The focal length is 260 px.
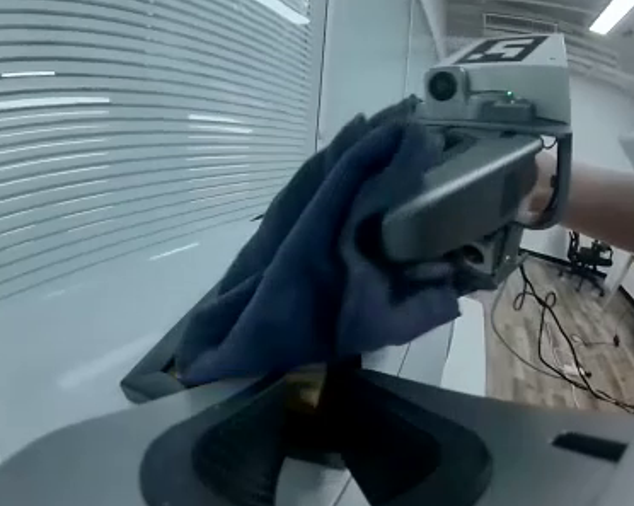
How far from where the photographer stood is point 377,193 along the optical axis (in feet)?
0.228

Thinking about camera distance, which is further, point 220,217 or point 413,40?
point 413,40

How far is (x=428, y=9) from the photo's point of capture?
1.398 metres

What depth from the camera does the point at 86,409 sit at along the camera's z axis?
0.359ft

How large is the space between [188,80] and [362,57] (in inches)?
28.89

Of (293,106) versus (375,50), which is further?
(375,50)

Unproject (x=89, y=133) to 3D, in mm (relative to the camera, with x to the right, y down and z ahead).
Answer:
(-318, -165, 262)

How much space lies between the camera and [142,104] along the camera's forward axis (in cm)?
31.1

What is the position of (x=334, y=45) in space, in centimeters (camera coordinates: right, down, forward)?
(6.3, -63.8, 65.1)

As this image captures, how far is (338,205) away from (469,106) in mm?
120

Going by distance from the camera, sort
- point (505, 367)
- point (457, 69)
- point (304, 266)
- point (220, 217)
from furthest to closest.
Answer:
point (505, 367), point (220, 217), point (457, 69), point (304, 266)

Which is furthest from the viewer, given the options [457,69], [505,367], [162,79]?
[505,367]

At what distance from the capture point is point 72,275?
0.962 ft

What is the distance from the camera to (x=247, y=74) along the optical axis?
17.95 inches

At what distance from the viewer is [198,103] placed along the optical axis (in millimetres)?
392

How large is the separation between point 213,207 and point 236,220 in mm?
73

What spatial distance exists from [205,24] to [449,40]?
2.886 meters

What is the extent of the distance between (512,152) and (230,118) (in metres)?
0.511

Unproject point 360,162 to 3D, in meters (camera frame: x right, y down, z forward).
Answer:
(0.012, -0.025, 0.069)

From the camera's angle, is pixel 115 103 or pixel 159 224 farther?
pixel 159 224

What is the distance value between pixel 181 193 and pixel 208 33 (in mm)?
306

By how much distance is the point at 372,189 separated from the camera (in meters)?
0.070

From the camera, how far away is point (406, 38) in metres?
1.123
